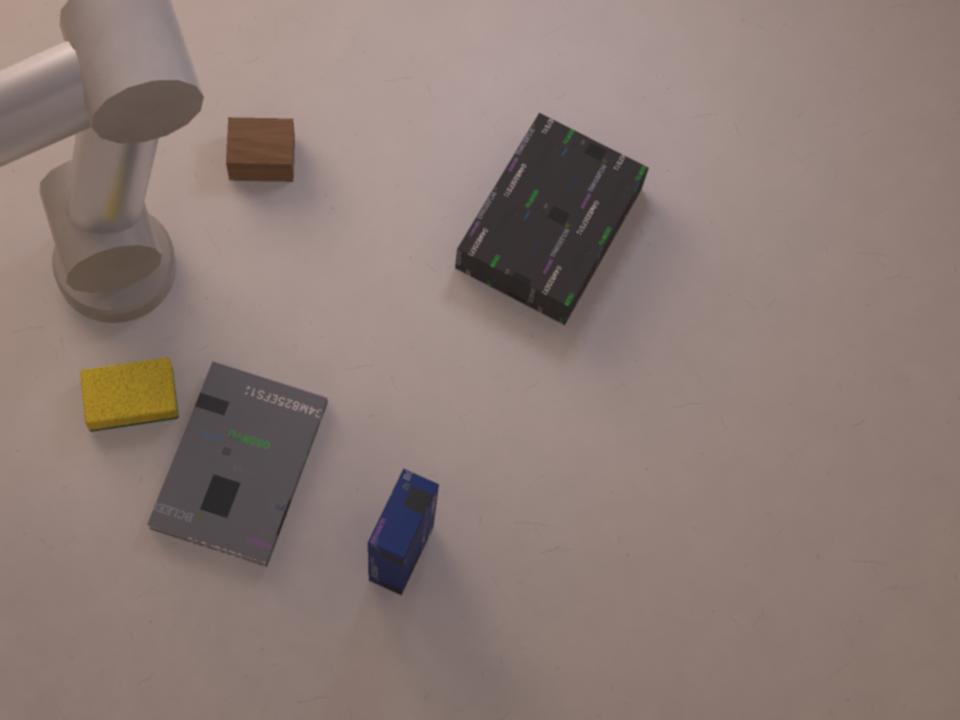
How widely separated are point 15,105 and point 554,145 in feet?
2.265

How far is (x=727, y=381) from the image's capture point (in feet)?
6.433

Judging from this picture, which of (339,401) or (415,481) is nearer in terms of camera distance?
(415,481)

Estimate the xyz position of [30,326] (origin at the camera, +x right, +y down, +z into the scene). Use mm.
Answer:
(-530, -39, 1933)

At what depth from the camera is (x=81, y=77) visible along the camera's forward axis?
5.030 feet

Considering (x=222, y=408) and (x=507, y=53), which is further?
(x=507, y=53)

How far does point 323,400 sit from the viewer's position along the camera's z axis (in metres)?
1.903

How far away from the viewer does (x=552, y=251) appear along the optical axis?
76.44 inches

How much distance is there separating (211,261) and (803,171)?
29.36 inches

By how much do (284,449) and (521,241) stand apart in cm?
37.1

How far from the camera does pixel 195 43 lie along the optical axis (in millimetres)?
2078

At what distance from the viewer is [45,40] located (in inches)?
81.39

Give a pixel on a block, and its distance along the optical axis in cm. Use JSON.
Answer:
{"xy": [260, 149], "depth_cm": 197.9}

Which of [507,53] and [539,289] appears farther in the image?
[507,53]

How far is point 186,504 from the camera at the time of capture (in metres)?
1.851

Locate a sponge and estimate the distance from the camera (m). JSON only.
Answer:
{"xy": [129, 394], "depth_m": 1.880}

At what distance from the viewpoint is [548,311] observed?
196.1 centimetres

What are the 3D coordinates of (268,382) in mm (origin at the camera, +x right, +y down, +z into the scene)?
(-246, 26, 1907)

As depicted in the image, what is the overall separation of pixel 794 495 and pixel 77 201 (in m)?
0.877
